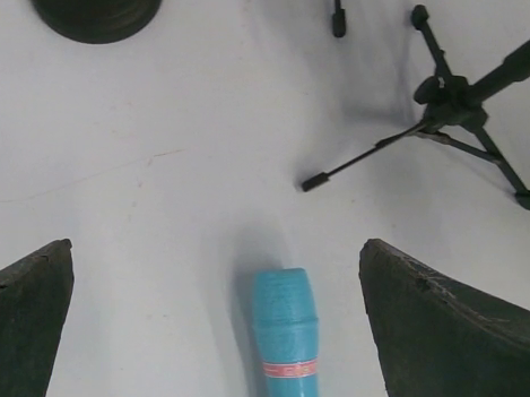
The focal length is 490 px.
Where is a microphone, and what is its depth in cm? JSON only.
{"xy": [286, 319], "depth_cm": 31.8}
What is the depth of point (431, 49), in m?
0.39
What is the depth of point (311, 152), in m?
0.39
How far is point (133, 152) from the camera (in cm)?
37.5
